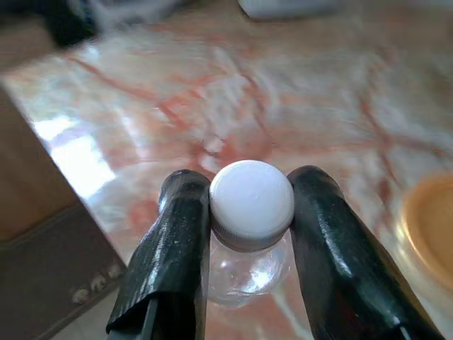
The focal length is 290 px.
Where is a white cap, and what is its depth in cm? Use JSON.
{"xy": [250, 194], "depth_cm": 9.3}
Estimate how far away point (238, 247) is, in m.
0.091
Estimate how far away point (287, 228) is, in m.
0.088
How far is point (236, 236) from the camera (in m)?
0.086
